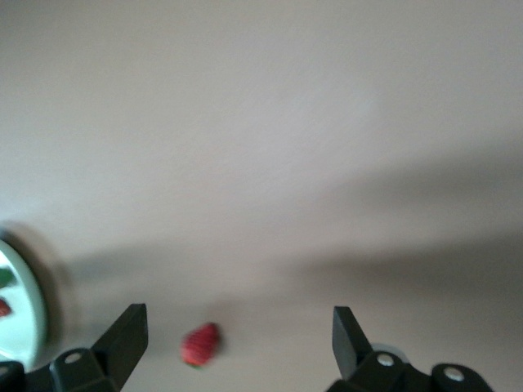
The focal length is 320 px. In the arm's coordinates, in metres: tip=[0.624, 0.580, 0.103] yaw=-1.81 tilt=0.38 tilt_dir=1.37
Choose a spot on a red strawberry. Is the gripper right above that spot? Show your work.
Red strawberry: pixel (200, 343)
Spot straight below the gripper: (295, 254)
Error right in the picture ≈ -0.080 m
Error up in the picture ≈ -0.083 m
Picture right, in the arm's axes = (cos(yaw), sin(yaw)) = (cos(-1.81), sin(-1.81)) = (-0.237, -0.972)
Picture up, in the arm's axes = (-sin(yaw), cos(yaw)) = (0.972, -0.237)
Move = error right × picture right + error up × picture up = -0.080 × (-0.237, -0.972) + (-0.083) × (0.972, -0.237) = (-0.062, 0.097) m
Goal = tip + move = (0.624, 0.580) + (-0.062, 0.097) = (0.562, 0.677) m
Length of the move = √((-0.062)² + 0.097²) = 0.115 m
Lined up (within 0.02 m)? 0.115 ≥ 0.02, so no
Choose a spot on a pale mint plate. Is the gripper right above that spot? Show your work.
Pale mint plate: pixel (22, 328)
Spot straight below the gripper: (295, 254)
Error right in the picture ≈ -0.330 m
Error up in the picture ≈ -0.121 m
Picture right, in the arm's axes = (cos(yaw), sin(yaw)) = (cos(-1.81), sin(-1.81)) = (-0.237, -0.972)
Picture up, in the arm's axes = (-sin(yaw), cos(yaw)) = (0.972, -0.237)
Move = error right × picture right + error up × picture up = -0.330 × (-0.237, -0.972) + (-0.121) × (0.972, -0.237) = (-0.039, 0.349) m
Goal = tip + move = (0.624, 0.580) + (-0.039, 0.349) = (0.585, 0.929) m
Length of the move = √((-0.039)² + 0.349²) = 0.351 m
Lined up (within 0.02 m)? 0.351 ≥ 0.02, so no
